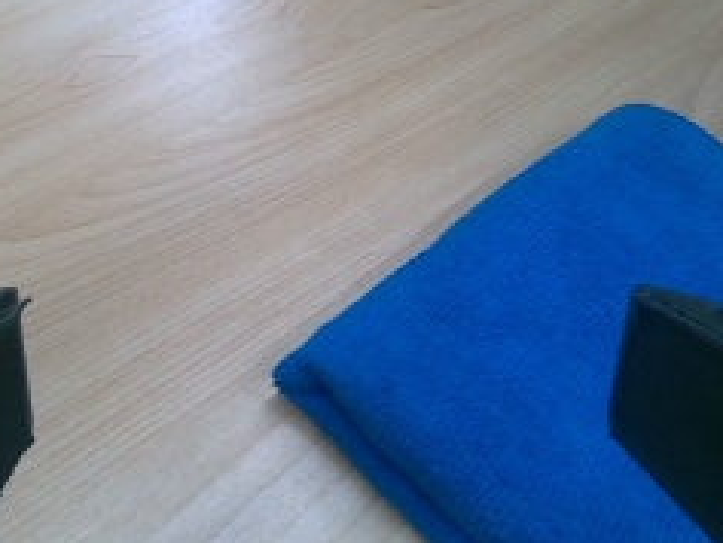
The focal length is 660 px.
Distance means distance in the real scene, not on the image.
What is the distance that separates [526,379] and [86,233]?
0.443 ft

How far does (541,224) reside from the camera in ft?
0.63

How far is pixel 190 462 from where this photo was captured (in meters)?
0.16

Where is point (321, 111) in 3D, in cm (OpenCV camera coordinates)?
(-1.5, -5.9, 24.6)

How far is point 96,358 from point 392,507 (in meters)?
0.09

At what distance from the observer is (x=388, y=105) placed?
25.3 centimetres

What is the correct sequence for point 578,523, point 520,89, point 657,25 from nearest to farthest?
point 578,523, point 520,89, point 657,25

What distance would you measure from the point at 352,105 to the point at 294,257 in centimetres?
7.5

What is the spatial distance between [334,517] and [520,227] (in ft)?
0.30

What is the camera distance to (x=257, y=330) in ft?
0.62

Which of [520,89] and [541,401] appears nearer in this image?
[541,401]

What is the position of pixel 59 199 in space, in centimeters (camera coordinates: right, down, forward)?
(-9.9, -2.4, 20.5)

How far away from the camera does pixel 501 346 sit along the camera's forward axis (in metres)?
0.17

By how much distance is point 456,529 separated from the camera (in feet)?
0.51

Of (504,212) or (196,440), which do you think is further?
(504,212)

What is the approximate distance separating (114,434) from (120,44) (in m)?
0.17

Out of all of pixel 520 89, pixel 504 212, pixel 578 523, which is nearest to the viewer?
pixel 578 523

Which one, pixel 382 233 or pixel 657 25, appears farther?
pixel 657 25

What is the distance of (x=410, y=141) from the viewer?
9.56 inches

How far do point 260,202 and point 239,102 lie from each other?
50mm

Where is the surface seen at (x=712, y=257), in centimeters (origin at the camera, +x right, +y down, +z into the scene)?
(9.5, -0.4, 20.1)

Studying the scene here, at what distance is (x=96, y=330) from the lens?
0.18 metres

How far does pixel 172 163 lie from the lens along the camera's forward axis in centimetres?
22.1
